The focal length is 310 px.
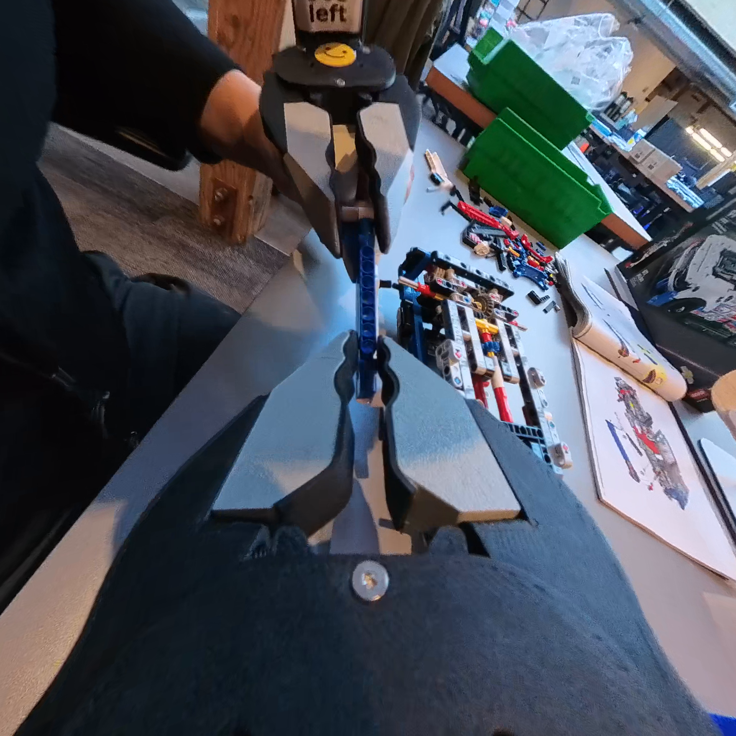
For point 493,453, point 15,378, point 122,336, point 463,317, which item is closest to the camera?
point 493,453

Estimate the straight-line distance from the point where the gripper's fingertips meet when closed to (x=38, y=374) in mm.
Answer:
174

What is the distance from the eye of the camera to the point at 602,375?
1.377 ft

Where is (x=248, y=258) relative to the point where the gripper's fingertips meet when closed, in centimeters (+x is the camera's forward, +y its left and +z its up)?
(103.4, 46.0, 40.8)

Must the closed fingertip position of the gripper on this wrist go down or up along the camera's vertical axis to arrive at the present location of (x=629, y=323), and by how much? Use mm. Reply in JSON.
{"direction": "up", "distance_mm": 68}

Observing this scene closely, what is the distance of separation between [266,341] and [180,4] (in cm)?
333.3

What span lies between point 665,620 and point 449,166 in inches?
28.40

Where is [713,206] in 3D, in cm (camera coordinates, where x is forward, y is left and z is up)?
(65.5, -73.4, 34.2)

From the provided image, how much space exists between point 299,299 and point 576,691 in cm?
24.9

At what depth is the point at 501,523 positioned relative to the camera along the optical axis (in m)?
0.063

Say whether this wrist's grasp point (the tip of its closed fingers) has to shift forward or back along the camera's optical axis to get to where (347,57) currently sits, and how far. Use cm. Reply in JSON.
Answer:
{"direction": "forward", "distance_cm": 4.0}

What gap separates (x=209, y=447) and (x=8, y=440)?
0.492ft

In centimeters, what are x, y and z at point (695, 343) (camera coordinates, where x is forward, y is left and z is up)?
(54.3, -57.6, 4.3)

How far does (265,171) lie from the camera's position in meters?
0.264

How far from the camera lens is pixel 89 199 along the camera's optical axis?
1008mm

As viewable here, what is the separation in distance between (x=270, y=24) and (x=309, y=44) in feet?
2.760

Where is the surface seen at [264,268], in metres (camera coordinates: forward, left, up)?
(1.199, 0.401, 0.386)

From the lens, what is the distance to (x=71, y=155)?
107.5 centimetres

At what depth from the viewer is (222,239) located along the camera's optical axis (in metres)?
1.183

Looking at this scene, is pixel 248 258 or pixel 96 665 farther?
pixel 248 258

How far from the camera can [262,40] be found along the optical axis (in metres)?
0.762

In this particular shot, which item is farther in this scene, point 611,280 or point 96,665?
point 611,280

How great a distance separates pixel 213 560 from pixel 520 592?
5.2 cm

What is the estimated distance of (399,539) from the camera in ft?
0.613

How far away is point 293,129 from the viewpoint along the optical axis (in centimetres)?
16.7

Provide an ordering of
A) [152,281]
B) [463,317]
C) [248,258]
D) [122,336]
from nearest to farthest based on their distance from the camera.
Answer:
1. [463,317]
2. [122,336]
3. [152,281]
4. [248,258]
